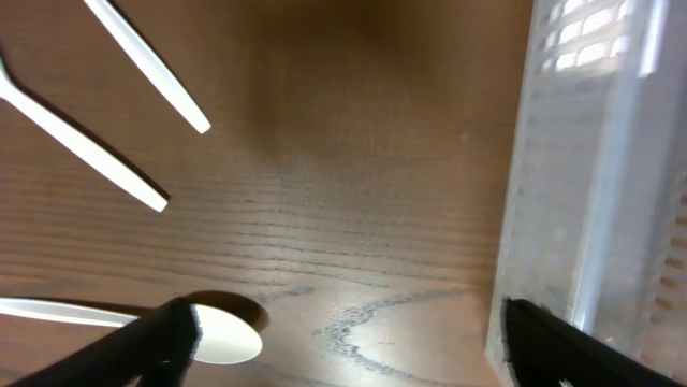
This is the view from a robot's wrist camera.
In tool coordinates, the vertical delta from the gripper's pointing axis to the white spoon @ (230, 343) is 4.3 inches down.
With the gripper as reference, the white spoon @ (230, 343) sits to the left.
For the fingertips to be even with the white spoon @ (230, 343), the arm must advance 3.3 inches.
